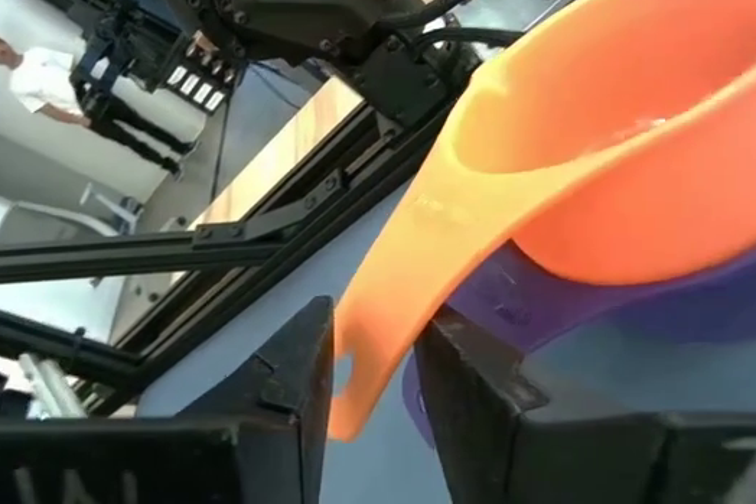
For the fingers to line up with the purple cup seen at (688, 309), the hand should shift 94 millimetres right.
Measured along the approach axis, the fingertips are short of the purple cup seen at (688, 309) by 26 millimetres.
